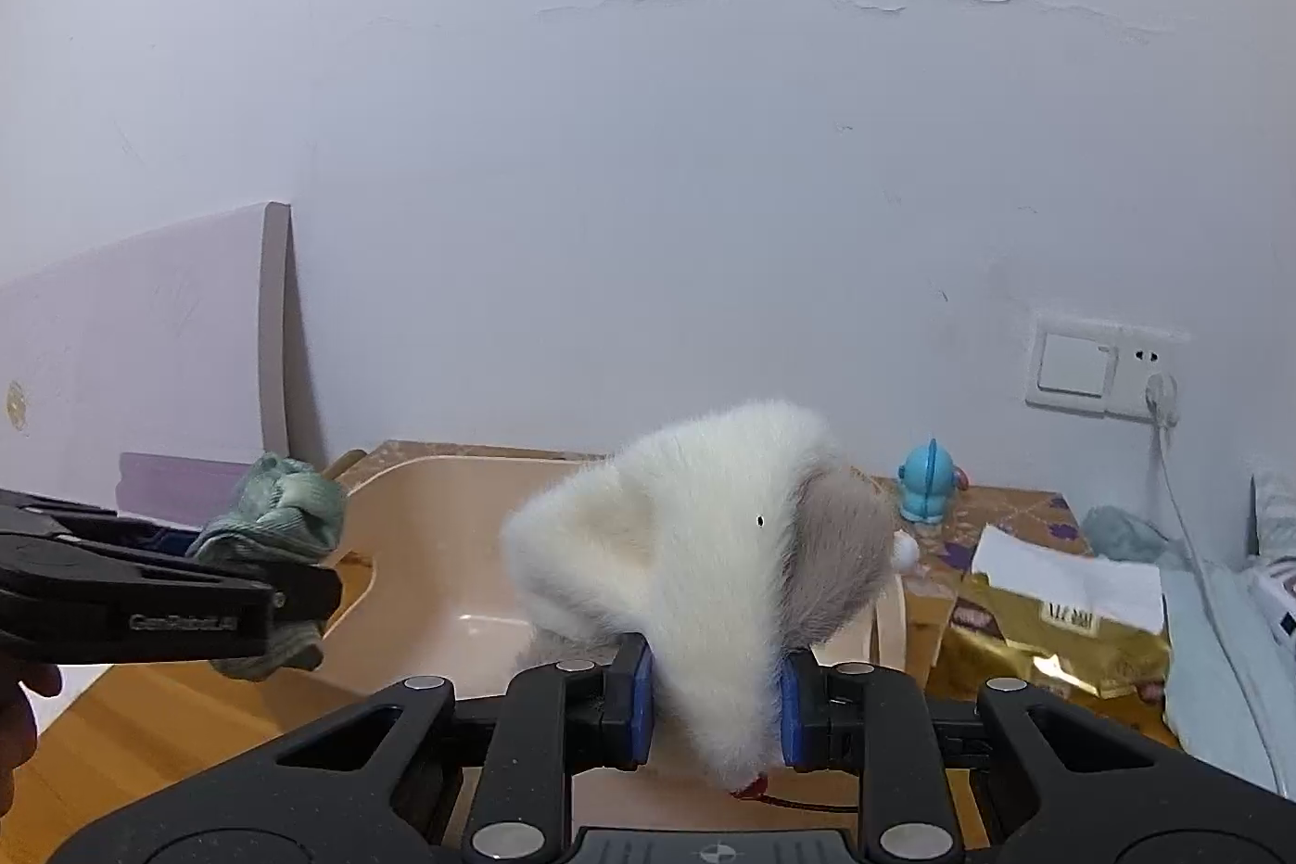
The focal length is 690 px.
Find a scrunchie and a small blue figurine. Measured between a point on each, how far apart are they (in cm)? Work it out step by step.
Scrunchie: pixel (279, 514), depth ~ 19.0 cm
Small blue figurine: pixel (928, 482), depth ~ 56.3 cm
Gap across the image ~ 31.7 cm
Depth gap = 56.3 - 19.0 = 37.3 cm
Total distance = sqrt(gap across the image**2 + depth gap**2) = sqrt(31.7**2 + 37.3**2) = 49.0 cm
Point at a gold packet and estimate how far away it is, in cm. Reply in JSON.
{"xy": [1058, 635], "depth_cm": 34.0}
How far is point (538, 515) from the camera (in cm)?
14.3
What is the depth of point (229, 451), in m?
0.667
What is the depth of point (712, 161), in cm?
56.9
